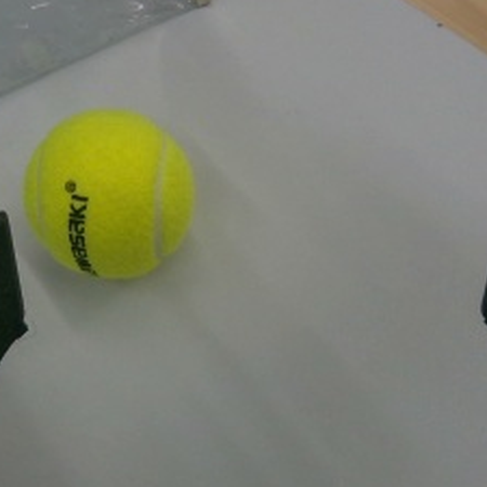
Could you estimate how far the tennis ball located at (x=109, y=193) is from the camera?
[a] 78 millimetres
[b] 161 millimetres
[b]
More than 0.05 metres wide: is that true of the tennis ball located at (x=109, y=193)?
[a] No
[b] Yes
[b]
